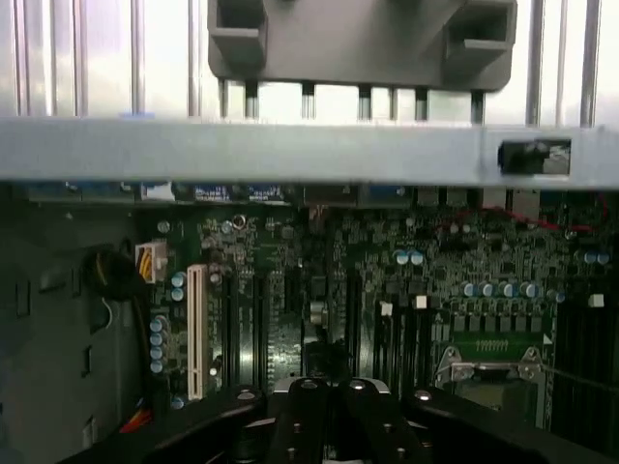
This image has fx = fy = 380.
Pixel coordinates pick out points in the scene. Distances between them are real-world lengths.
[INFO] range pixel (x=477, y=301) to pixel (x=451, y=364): 0.047 m
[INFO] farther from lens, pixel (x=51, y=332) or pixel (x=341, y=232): pixel (x=341, y=232)
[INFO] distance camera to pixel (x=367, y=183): 0.102 m
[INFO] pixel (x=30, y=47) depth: 0.254 m
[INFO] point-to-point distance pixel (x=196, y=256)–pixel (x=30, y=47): 0.181 m
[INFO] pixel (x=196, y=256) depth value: 0.251 m
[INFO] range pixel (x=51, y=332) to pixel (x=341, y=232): 0.166 m
